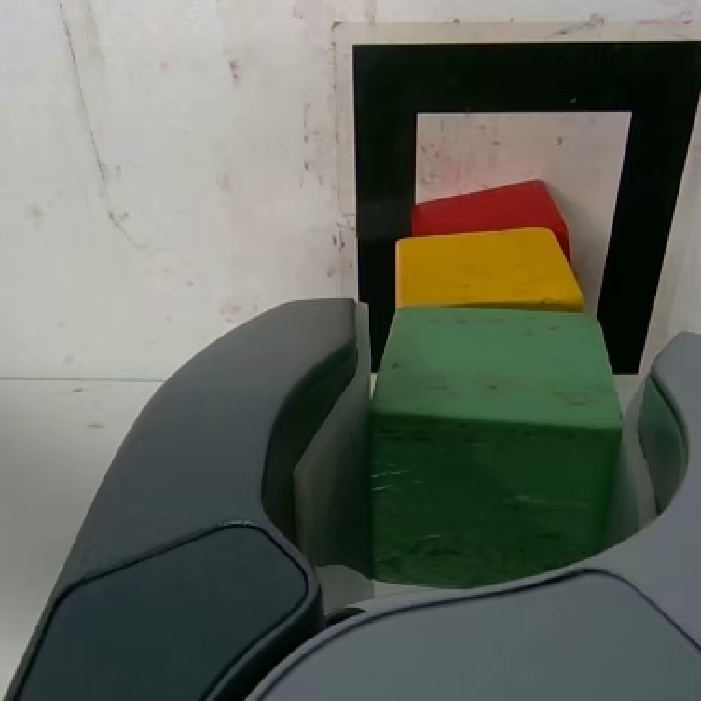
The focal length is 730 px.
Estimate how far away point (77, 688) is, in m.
0.06
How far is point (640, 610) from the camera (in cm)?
6.1
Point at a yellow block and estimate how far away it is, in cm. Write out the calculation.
Location: (502, 269)
Edge pixels: (398, 269), (569, 269)
Apparent span = 569 − 398 = 171 px
True span ≈ 4.1 cm
Depth = focal length × true span / apparent span = 730 × 4.1 / 171 = 17.5 cm
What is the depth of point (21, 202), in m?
0.23
